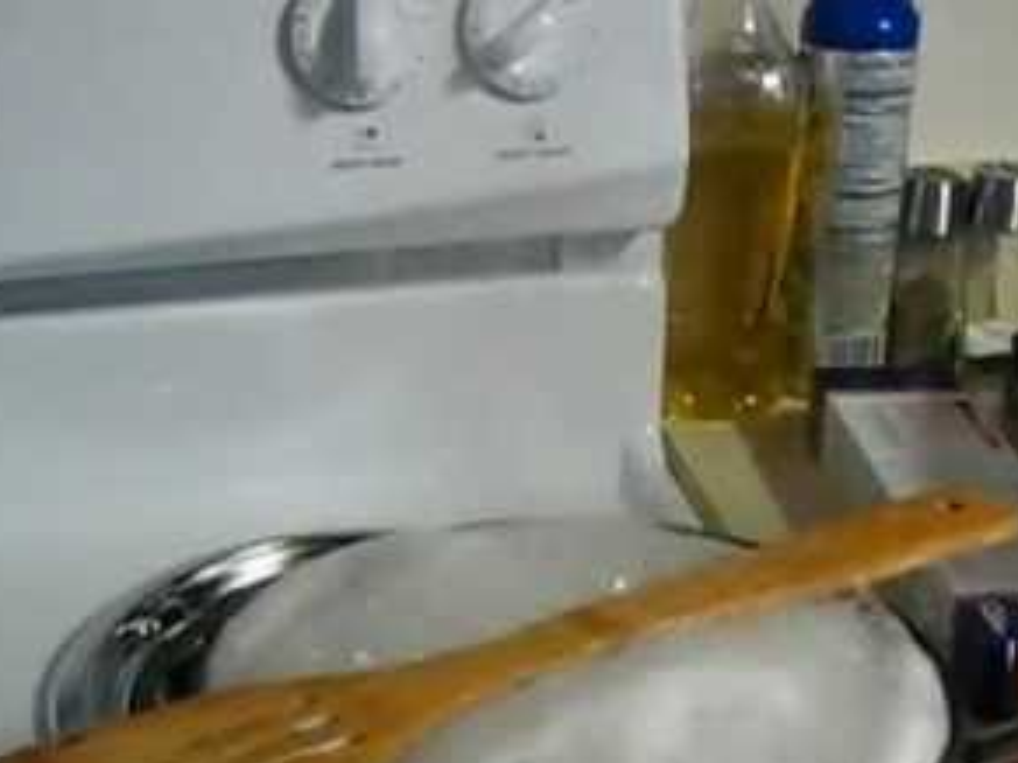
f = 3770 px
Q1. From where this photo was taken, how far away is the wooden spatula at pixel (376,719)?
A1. 1072mm

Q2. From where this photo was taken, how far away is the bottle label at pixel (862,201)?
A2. 1623mm

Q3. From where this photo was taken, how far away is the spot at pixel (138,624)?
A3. 1371mm

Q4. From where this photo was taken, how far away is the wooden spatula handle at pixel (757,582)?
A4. 1138mm

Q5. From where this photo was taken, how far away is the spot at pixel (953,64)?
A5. 1751mm

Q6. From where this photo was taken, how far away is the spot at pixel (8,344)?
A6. 1396mm

